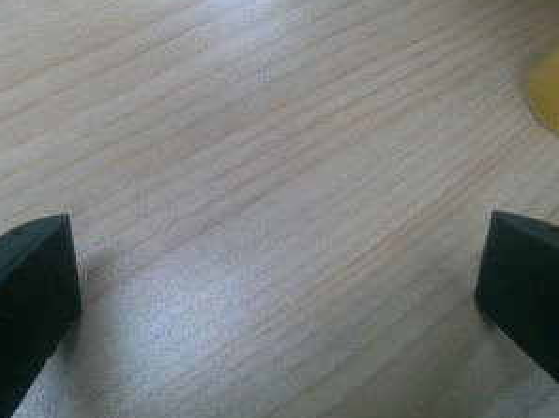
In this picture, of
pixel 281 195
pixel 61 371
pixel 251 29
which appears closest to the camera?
pixel 61 371

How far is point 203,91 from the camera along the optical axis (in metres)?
0.124

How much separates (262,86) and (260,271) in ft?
0.193

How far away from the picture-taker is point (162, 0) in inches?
5.50

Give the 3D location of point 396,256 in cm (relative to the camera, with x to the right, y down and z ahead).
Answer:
(2.9, 1.2, 10.7)

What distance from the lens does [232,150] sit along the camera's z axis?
11.6 centimetres

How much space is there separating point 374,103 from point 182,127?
0.058 metres

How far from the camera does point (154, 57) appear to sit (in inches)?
5.04

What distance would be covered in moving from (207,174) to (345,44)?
0.216 feet

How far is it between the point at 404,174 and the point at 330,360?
0.054 meters

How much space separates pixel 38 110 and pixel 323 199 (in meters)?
0.088

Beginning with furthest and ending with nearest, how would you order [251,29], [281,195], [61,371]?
[251,29] → [281,195] → [61,371]

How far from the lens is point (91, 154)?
11.1 cm

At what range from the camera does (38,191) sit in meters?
0.105

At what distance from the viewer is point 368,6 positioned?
5.74 inches

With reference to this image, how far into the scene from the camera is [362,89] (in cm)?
12.9

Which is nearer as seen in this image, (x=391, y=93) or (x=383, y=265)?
(x=383, y=265)

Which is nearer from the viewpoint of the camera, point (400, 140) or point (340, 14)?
point (400, 140)

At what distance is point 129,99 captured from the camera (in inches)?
4.74

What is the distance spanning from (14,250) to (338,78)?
102 mm

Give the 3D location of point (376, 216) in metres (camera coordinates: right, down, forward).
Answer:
(0.025, 0.002, 0.111)

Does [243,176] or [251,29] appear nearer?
[243,176]

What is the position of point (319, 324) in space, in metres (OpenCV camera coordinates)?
(0.009, 0.027, 0.098)
